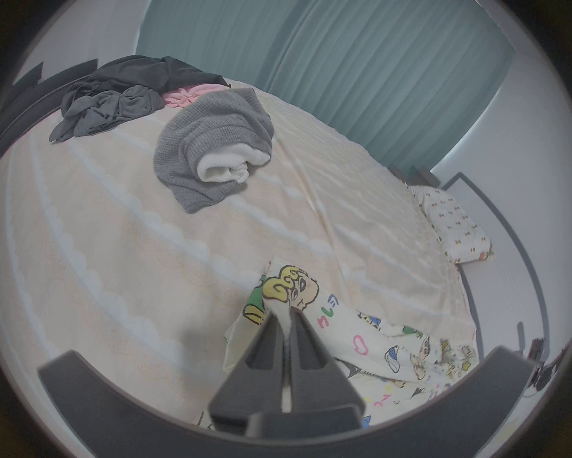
Along the optical axis, the surface at x=339, y=123 is offset behind the surface at x=205, y=295 by one hundred centimetres.
The distance from the camera to the surface at x=340, y=108 is one hundred two centimetres.
The camera is separated from the surface at x=393, y=332 by fourteen centimetres.
Between the surface at x=344, y=287 and the surface at x=373, y=136, the one more in the foreground is the surface at x=344, y=287.
